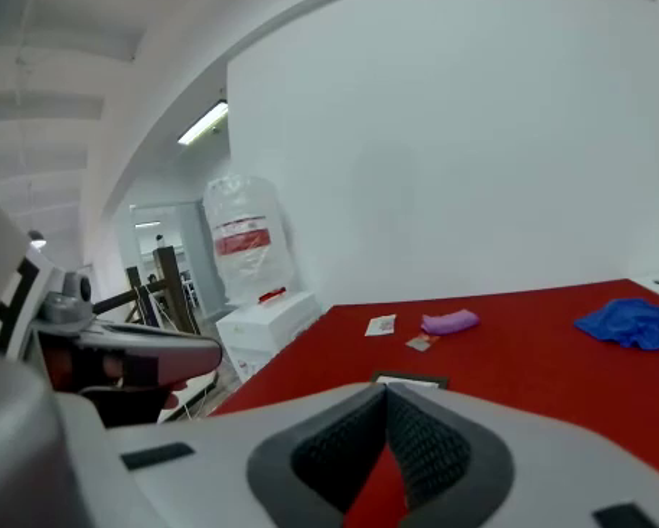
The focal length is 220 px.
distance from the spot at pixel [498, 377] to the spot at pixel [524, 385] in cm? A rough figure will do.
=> about 5 cm
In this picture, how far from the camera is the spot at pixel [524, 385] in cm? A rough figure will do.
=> about 24 cm
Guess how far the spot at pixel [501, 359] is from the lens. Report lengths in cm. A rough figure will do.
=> about 32 cm
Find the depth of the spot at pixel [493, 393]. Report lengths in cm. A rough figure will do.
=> about 26 cm
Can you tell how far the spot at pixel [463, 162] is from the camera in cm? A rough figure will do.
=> about 58 cm
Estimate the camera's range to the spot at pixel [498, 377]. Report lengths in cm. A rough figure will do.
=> about 29 cm
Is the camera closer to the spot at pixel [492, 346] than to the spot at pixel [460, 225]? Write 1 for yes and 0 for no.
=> 1
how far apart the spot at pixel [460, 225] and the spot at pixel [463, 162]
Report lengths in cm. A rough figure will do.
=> about 21 cm
